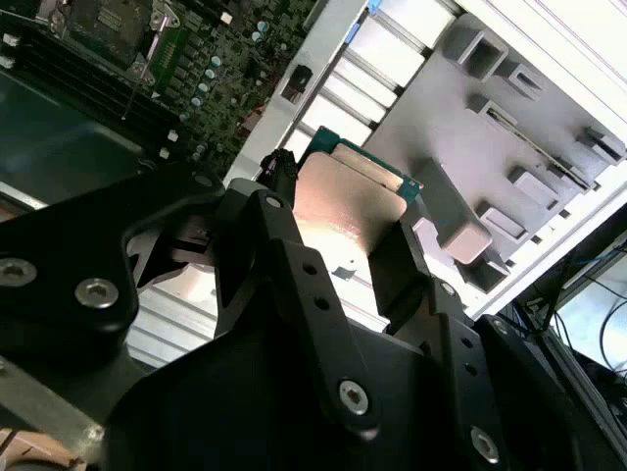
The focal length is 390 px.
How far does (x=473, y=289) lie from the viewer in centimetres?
47.8

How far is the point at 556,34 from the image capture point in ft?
1.097

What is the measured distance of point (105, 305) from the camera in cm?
6.4

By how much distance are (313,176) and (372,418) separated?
0.308 feet

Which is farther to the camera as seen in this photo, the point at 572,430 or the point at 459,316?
the point at 459,316

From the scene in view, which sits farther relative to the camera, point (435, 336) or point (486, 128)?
point (486, 128)

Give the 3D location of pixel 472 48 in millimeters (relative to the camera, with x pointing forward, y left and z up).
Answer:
(309, -129, 148)

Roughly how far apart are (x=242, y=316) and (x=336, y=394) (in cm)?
4.0

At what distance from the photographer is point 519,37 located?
336 mm

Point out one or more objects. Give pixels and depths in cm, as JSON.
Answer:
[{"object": "cpu", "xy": [346, 196], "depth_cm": 14.6}]

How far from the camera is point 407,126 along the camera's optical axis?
14.76 inches

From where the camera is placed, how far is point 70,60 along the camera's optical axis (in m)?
0.340

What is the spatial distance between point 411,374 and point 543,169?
15.07 inches

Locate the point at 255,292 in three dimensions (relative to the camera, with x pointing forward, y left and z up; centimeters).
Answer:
(9.4, 1.4, -1.5)

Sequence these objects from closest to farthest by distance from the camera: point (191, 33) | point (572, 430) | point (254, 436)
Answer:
1. point (254, 436)
2. point (572, 430)
3. point (191, 33)

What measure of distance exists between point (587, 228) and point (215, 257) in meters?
0.462

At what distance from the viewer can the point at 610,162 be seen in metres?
0.359

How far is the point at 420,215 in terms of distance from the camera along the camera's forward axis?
382mm
